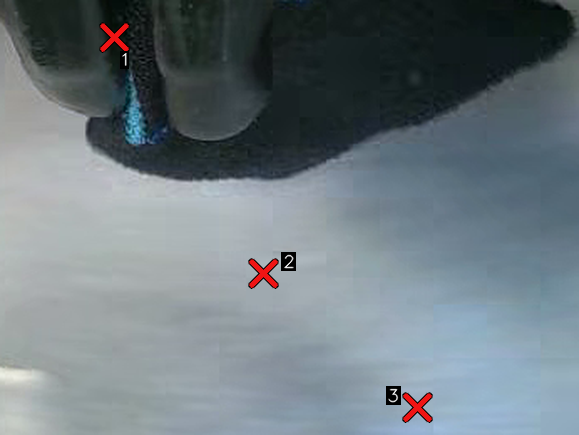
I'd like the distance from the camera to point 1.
~7 centimeters
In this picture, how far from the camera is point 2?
~17 centimeters
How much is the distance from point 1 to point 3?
~10 centimeters
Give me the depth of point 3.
~14 centimeters
